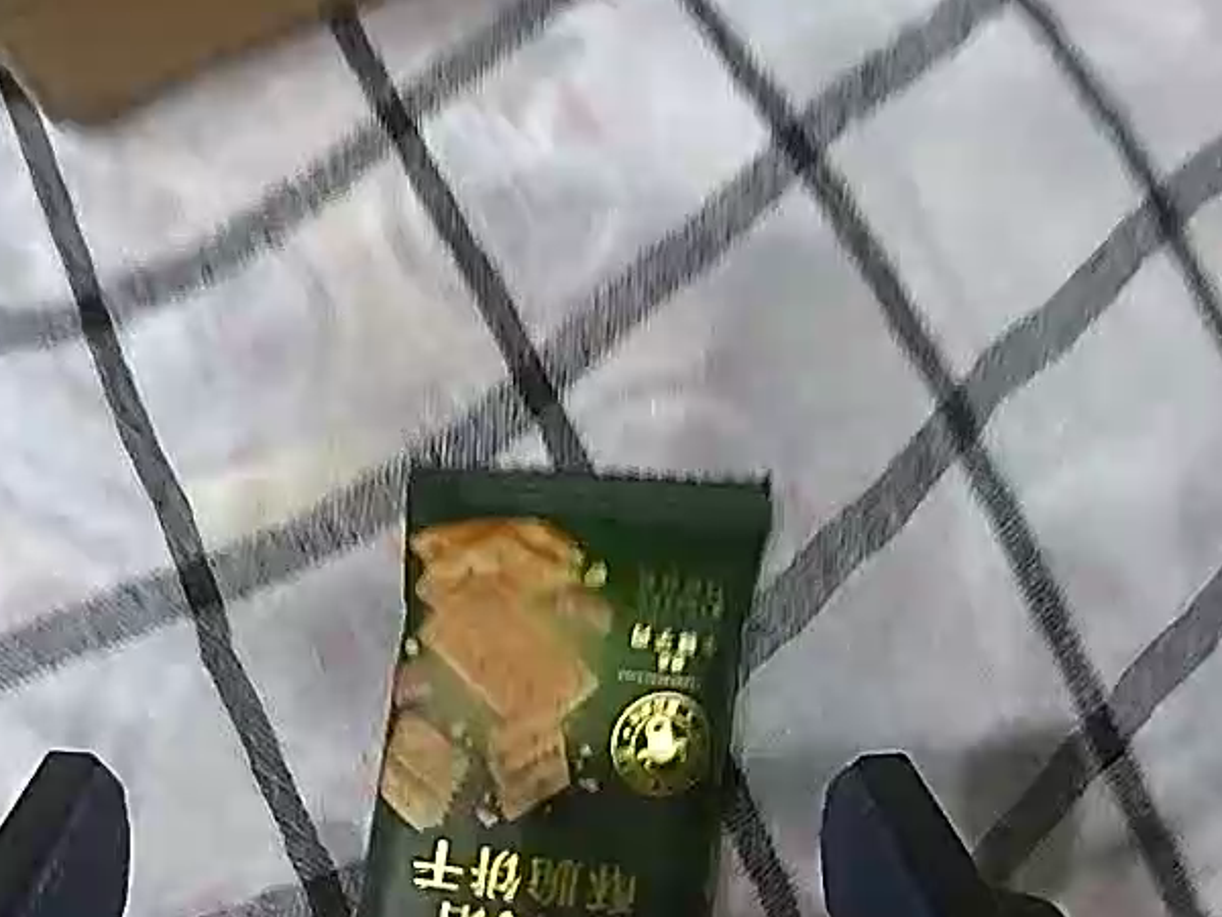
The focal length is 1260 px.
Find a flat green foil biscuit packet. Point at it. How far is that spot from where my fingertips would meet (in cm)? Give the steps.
Where the fingertips would meet: at (471, 779), depth ≈ 13.1 cm
Flat green foil biscuit packet: at (563, 781), depth ≈ 16.5 cm
Forward = object depth - fingertip depth = 16.5 - 13.1 = 3.4 cm
Right of the fingertips ≈ 1.2 cm
Down from the fingertips ≈ 1.0 cm
Total distance = sqrt(forward^2 + right^2 + down^2) = sqrt(3.4^2 + 1.2^2 + 1.0^2) = 3.7 cm
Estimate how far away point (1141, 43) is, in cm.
19.6
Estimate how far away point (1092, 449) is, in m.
0.179
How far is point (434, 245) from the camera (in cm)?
19.9
